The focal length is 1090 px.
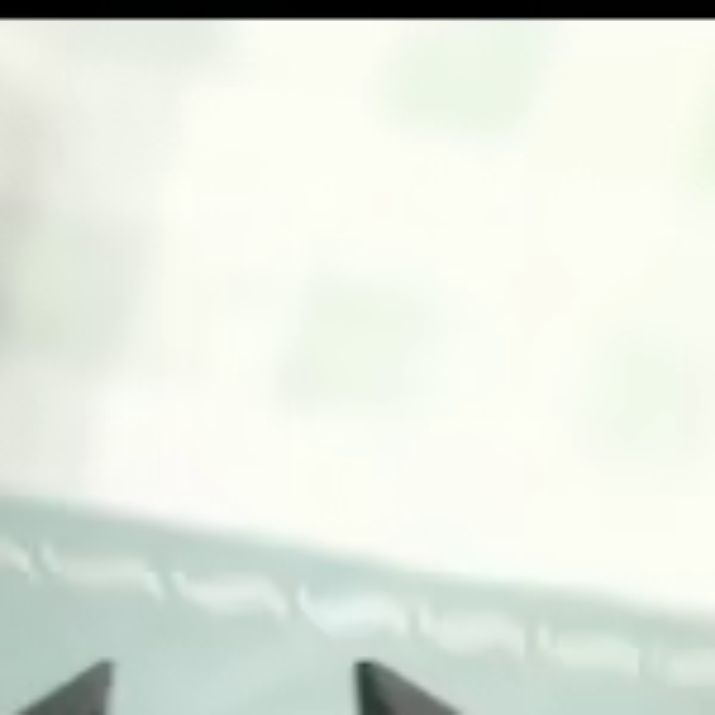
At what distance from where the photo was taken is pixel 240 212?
27.2 centimetres

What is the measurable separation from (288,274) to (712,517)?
0.459 ft

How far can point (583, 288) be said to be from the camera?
294mm

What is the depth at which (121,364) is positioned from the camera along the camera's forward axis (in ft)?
0.905

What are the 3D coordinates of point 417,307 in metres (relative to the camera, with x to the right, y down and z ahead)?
(0.015, -0.013, 0.287)

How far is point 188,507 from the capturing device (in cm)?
28.9

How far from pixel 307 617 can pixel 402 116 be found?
0.136 meters

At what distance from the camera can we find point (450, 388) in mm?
294

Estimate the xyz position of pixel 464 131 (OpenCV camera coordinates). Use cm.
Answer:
(2.5, -5.4, 27.8)

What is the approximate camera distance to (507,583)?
12.32 inches

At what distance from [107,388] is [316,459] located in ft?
0.194

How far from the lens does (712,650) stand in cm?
33.1

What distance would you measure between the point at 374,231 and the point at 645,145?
0.228 feet

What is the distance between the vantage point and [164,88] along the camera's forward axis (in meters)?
0.262

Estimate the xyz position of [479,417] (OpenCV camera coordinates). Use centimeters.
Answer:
(3.2, 1.6, 29.8)

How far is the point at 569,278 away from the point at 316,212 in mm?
68

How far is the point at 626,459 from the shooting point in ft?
1.014

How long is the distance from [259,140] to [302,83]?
16mm
